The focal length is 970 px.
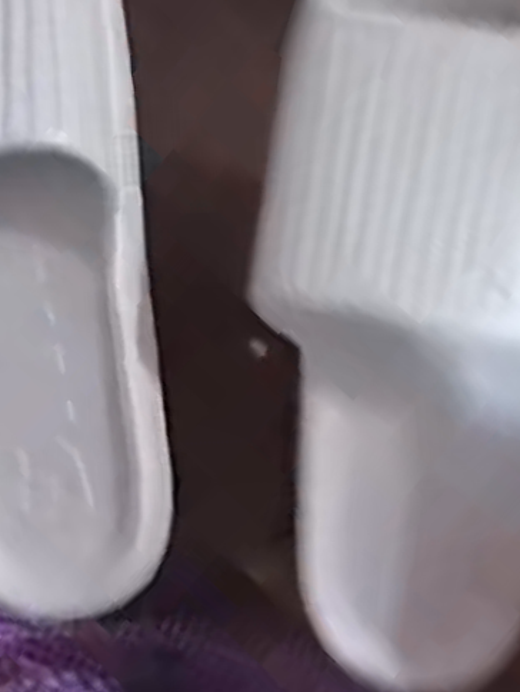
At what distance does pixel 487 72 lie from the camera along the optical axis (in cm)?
27.0

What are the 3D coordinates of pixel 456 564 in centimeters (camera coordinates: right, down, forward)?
(6.8, 7.6, 33.6)

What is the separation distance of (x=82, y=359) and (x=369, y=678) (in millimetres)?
156

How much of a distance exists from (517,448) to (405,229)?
0.092 metres

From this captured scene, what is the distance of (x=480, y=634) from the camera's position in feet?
1.106

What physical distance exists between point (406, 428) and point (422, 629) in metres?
0.075

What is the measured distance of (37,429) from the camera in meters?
0.354

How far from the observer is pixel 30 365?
0.351 meters

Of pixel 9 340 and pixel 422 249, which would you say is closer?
pixel 422 249

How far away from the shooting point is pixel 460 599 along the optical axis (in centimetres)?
33.8

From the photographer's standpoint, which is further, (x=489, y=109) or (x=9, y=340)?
(x=9, y=340)

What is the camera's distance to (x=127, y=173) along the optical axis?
333 millimetres

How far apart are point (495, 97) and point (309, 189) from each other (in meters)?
0.058

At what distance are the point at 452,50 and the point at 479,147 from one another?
0.095 ft

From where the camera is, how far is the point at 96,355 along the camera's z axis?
349 mm

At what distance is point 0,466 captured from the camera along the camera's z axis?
0.356 m

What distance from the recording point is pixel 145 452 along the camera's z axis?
350 mm

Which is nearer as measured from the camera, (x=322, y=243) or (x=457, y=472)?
(x=322, y=243)

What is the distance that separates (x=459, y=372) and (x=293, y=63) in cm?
11.2

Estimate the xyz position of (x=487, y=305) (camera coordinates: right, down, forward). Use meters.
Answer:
(0.064, -0.011, 0.273)

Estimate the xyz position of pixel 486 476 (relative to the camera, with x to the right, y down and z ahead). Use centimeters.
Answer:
(7.6, 4.4, 32.6)
